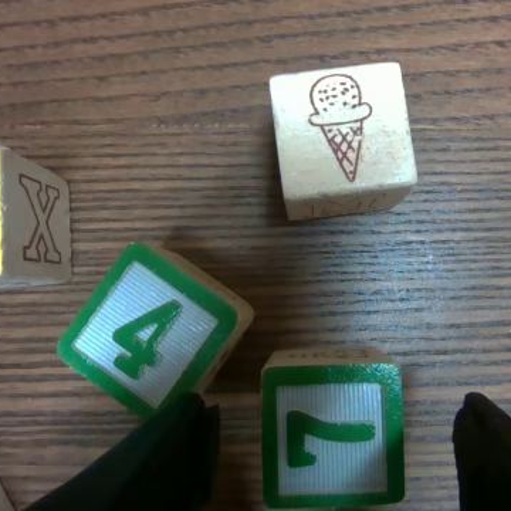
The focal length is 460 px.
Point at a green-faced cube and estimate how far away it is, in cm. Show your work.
Pixel: (334, 416)
Endpoints: (263, 429), (402, 426)
Size in the image = sqrt((402 - 263)^2 + (429 - 426)^2) = 139 px
Actual size: about 2.9 cm
Depth = focal length * actual size / size in the image = 460 * 2.9 / 139 = 9.6 cm
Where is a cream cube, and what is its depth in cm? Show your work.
Pixel: (339, 108)
Endpoints: (279, 149), (410, 132)
Size in the image = sqrt((410 - 279)^2 + (149 - 132)^2) = 132 px
Actual size: about 3.0 cm
Depth = focal length * actual size / size in the image = 460 * 3.0 / 132 = 10.5 cm
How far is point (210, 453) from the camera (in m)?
0.104
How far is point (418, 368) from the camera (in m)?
0.129
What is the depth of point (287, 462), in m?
0.095
